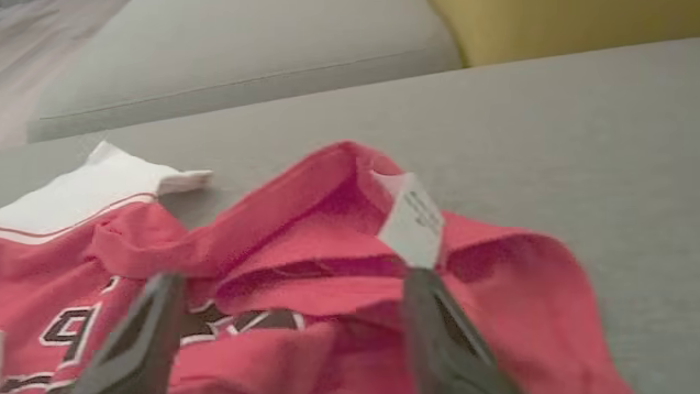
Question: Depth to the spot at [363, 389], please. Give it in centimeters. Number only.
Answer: 18.2

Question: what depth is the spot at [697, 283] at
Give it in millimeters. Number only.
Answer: 224

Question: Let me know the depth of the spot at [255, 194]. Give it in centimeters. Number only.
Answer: 22.8

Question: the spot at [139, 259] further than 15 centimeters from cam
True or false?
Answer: true

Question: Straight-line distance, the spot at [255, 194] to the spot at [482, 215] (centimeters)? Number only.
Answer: 11.2

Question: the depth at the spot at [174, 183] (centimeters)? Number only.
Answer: 31.0

